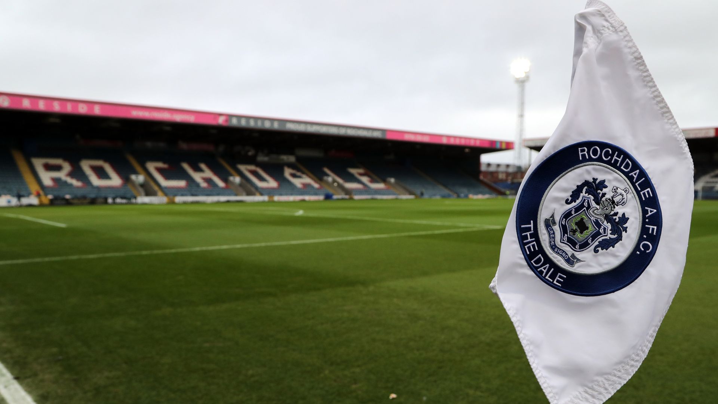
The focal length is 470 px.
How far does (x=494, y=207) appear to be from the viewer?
2714 cm

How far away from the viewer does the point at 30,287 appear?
597 centimetres

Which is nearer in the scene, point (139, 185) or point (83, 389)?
point (83, 389)

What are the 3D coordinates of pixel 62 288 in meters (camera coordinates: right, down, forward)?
(-3.65, 1.07, 5.83)

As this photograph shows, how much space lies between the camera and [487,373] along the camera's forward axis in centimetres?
317

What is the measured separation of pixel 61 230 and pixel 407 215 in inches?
463

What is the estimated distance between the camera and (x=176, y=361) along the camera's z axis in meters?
3.42

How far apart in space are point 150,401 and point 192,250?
21.8ft

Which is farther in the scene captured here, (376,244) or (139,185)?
(139,185)

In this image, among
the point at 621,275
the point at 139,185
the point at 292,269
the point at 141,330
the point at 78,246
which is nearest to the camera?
the point at 621,275

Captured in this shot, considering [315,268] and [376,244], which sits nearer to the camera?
[315,268]

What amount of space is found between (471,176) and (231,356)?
2111 inches

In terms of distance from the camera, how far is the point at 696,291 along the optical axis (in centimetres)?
567

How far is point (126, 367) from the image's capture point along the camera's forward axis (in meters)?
3.33

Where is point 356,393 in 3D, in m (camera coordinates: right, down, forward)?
(-0.01, 1.17, 2.90)

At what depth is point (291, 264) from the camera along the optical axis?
7523 mm

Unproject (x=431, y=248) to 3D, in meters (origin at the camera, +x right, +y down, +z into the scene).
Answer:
(1.44, 0.92, 9.38)

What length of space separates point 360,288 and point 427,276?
4.04 ft

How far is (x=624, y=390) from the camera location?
2928 millimetres

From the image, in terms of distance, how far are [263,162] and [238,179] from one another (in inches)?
250

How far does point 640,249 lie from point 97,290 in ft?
19.6

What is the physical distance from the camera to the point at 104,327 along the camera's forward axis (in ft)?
14.0

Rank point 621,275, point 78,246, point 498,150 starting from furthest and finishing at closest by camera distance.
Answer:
point 498,150
point 78,246
point 621,275
